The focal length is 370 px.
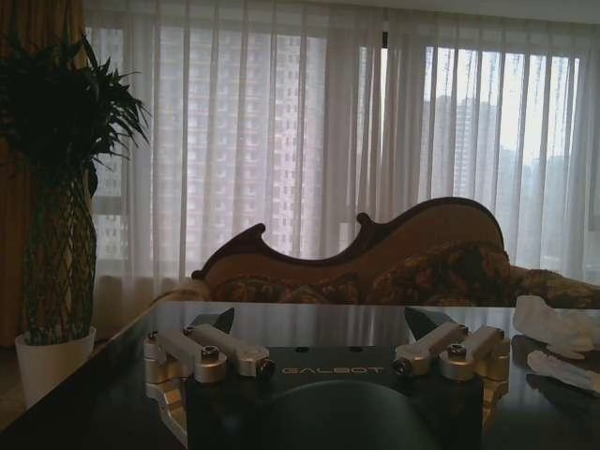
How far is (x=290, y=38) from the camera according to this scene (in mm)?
2459

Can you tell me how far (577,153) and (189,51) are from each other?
9.298 feet

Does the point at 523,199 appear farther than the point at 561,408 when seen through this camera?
Yes

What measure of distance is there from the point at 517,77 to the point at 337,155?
4.667 ft

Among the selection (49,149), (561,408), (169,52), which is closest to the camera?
(561,408)

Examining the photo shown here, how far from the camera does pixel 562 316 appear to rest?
1.756 ft

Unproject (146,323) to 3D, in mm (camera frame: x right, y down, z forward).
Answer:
(-225, 139, 539)

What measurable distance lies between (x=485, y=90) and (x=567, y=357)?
2582 millimetres

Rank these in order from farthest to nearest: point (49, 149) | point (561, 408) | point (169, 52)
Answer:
1. point (169, 52)
2. point (49, 149)
3. point (561, 408)

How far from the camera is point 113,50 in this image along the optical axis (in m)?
2.38

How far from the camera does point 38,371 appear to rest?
5.333ft

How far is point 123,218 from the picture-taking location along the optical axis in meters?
2.47

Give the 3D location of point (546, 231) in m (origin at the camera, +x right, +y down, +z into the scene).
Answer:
(1.798, 0.019, 2.697)

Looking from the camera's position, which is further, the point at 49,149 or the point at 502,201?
the point at 502,201

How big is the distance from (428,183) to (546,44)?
130.3 cm

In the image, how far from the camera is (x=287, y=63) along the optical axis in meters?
2.47

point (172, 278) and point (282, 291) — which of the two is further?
point (172, 278)

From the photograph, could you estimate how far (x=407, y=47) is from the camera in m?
2.56

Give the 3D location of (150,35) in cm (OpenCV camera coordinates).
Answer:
(-97.6, -125.5, 238.8)

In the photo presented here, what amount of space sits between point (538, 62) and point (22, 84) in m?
3.12

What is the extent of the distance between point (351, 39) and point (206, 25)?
37.79 inches

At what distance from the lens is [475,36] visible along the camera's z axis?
2.59m

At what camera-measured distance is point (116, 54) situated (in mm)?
2381
